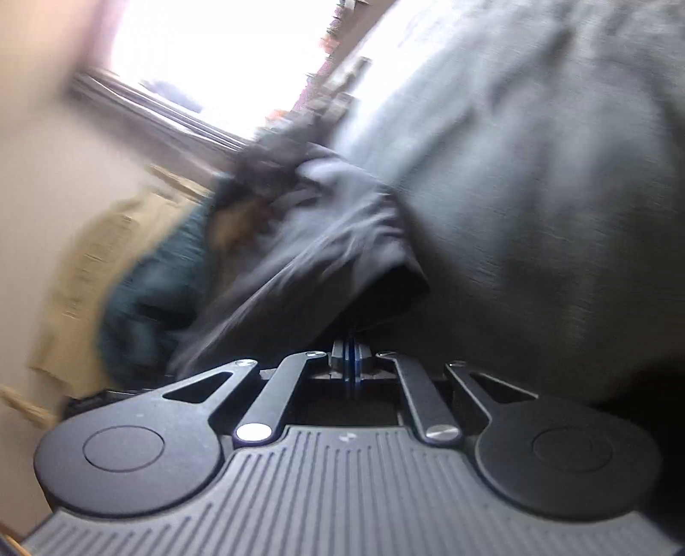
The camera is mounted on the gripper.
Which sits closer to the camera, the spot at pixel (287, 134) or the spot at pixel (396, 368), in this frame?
spot at pixel (396, 368)
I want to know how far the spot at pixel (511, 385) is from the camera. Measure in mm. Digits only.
76
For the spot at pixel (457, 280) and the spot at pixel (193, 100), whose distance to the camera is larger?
spot at pixel (193, 100)
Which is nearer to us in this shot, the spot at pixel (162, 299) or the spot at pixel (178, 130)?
spot at pixel (162, 299)
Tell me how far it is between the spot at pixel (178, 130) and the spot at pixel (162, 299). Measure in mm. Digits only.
1771
